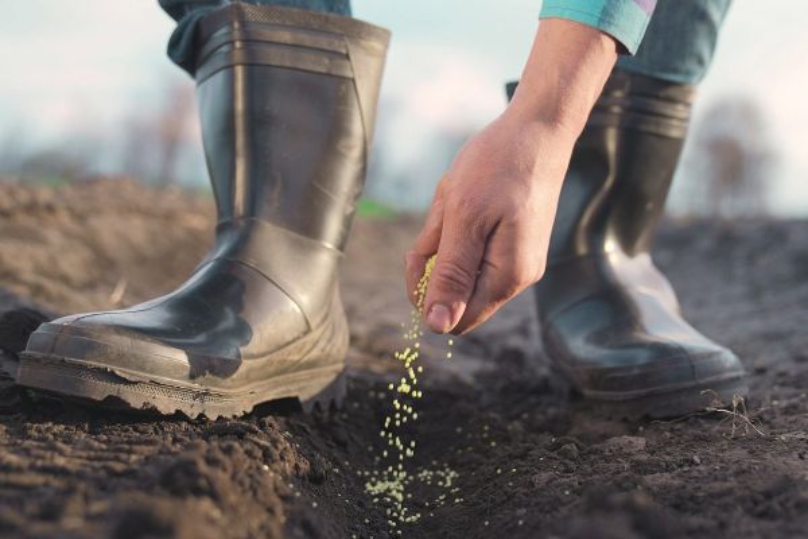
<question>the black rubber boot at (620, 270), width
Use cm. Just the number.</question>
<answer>9.5</answer>
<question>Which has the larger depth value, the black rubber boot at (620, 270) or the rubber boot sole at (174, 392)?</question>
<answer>black rubber boot</answer>
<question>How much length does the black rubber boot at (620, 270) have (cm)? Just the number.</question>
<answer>30.9</answer>
